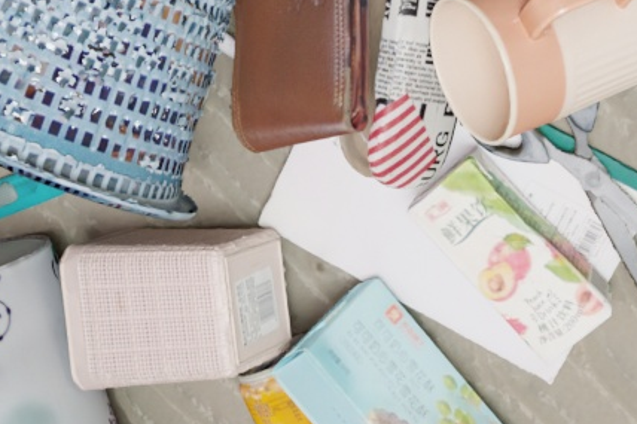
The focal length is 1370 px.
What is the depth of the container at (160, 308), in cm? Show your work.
Endpoints: (63, 311), (289, 311)
Actual span ~ 13.9 cm
Apparent span = 289 - 63 = 226 px
Distance from the camera = focal length * actual span / apparent span = 1370 * 13.9 / 226 = 84.3 cm
